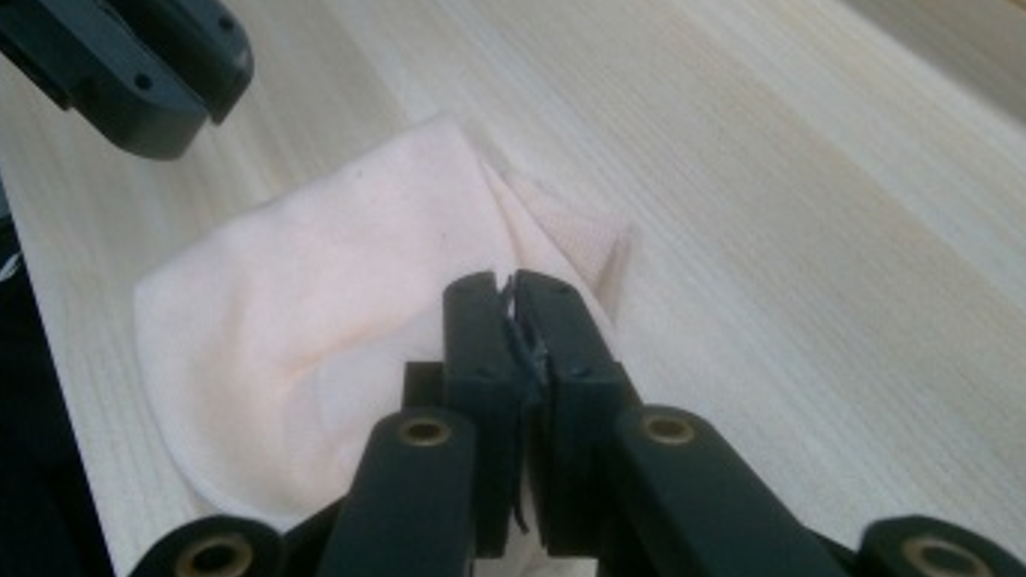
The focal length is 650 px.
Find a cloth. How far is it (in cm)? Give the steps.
Position in the image: (288, 315)
Edge pixels: (162, 434), (552, 194)
Size in pixels = √((552 - 162)² + (434 - 194)²) = 458 px
True size ≈ 10.2 cm
Depth = focal length · true size / size in pixels = 650 · 10.2 / 458 = 14.5 cm
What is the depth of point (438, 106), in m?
0.18
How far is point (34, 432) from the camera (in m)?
0.23
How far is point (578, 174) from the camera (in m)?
0.16
